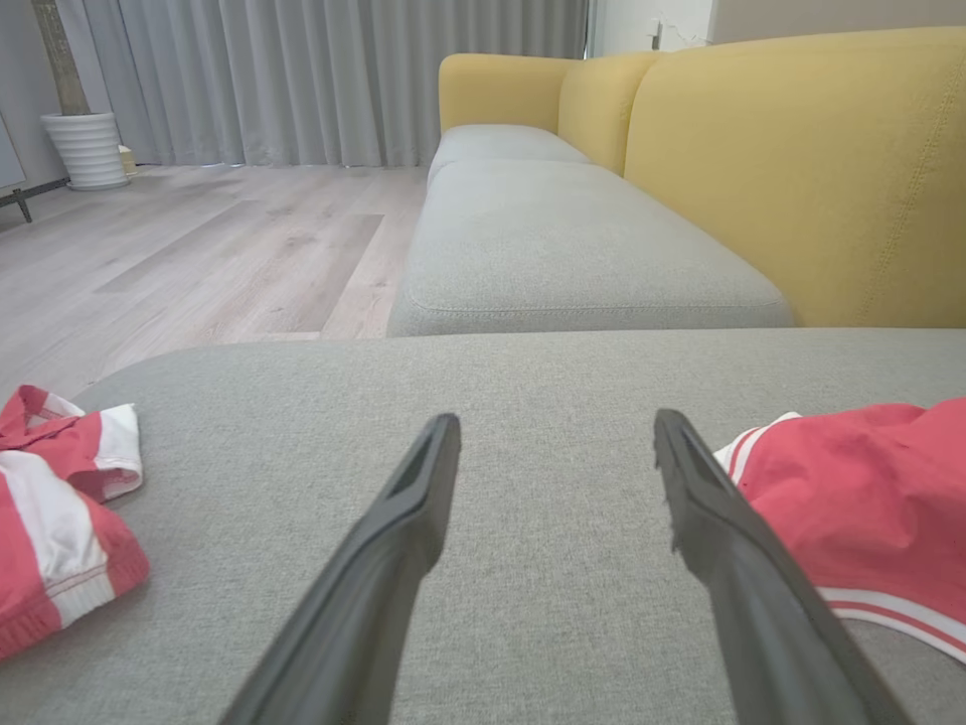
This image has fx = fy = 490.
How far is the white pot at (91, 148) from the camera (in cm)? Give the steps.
Real size ≈ 27.5 cm
Endpoints: (61, 155), (117, 143)
Size in the image = √((117 − 61)² + (155 − 143)²) = 57 px
Distance = focal length × real size ÷ size in the image = 490 × 27.5 ÷ 57 = 236.4 cm
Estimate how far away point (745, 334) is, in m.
0.485
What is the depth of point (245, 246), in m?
1.837
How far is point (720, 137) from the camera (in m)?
0.971
